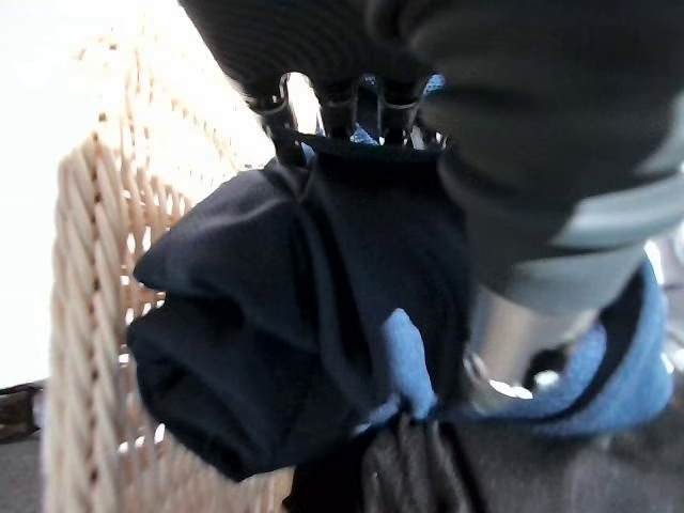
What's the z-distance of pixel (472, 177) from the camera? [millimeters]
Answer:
Roughly 64 millimeters from the viewpoint.
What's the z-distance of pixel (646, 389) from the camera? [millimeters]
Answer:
Roughly 94 millimeters from the viewpoint.
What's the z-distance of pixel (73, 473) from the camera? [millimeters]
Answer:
Roughly 96 millimeters from the viewpoint.
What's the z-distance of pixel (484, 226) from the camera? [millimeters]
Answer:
Roughly 69 millimeters from the viewpoint.
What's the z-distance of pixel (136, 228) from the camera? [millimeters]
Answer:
Roughly 128 millimeters from the viewpoint.
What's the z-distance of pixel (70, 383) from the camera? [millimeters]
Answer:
Roughly 98 millimeters from the viewpoint.
